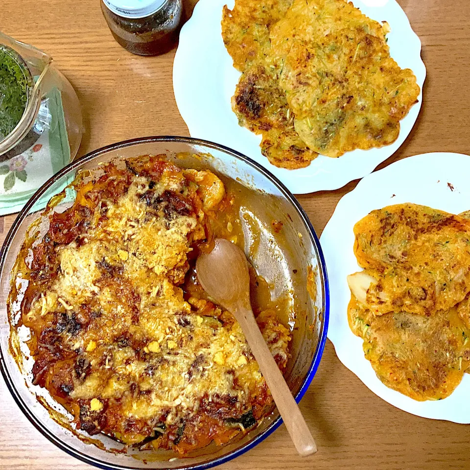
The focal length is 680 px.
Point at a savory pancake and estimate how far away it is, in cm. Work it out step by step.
Position in the image: (346, 92)
Opposite edges: (285, 66), (404, 115)
Size in pixels = sqrt((404 - 285)**2 + (115 - 66)**2) = 129 px
True size ~ 10.8 cm
Depth = focal length * true size / size in pixels = 680 * 10.8 / 129 = 56.9 cm
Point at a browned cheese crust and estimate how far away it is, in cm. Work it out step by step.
Position in the image: (140, 310)
Opposite edges: (86, 173), (192, 449)
Size in pixels = sqrt((192 - 86)**2 + (449 - 173)**2) = 296 px
True size ~ 22.8 cm
Depth = focal length * true size / size in pixels = 680 * 22.8 / 296 = 52.4 cm
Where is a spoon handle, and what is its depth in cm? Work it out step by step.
Position in the image: (278, 387)
Opposite edges: (240, 307), (309, 454)
Size in pixels = sqrt((309 - 240)**2 + (454 - 307)**2) = 162 px
True size ~ 12.0 cm
Depth = focal length * true size / size in pixels = 680 * 12.0 / 162 = 50.4 cm
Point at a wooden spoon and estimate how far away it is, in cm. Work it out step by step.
Position in the image: (237, 301)
Opposite edges: (216, 240), (309, 454)
Size in pixels = sqrt((309 - 216)**2 + (454 - 240)**2) = 233 px
True size ~ 18.5 cm
Depth = focal length * true size / size in pixels = 680 * 18.5 / 233 = 54.0 cm
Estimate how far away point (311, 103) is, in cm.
56.7
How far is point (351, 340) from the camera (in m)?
0.554
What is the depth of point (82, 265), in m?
0.521
